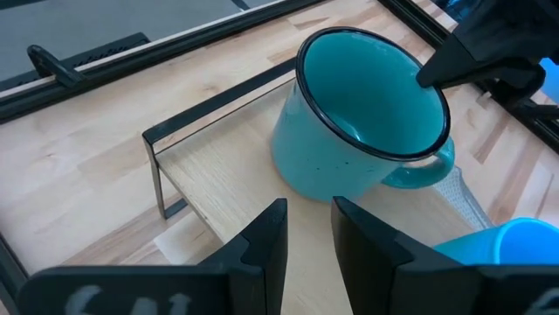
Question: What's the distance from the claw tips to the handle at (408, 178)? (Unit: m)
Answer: Measured at the fingertips, my distance to the handle at (408, 178) is 0.151 m.

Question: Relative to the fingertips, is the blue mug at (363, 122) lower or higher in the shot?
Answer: In the shot, the blue mug at (363, 122) appears higher than the fingertips.

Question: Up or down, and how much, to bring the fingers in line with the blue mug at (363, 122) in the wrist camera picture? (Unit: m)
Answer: Viewed through the wrist-mounted camera, the blue mug at (363, 122) is displaced vertically from the gripper's boresight by 0.002 m up.

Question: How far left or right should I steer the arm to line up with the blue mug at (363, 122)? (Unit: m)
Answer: The side-to-side move that centers the gripper on the blue mug at (363, 122) is 0.060 m to the right.

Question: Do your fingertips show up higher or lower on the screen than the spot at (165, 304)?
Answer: In the image, the fingertips appear higher than the spot at (165, 304).

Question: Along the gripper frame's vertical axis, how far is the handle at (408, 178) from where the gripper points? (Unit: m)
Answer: The TCP, moving up or down in the gripper's frame to center on the handle at (408, 178), needs to go 0.036 m down.

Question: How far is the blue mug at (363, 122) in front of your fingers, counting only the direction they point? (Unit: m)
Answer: The fingertips would draw level with the blue mug at (363, 122) after a forward move of 0.145 m.

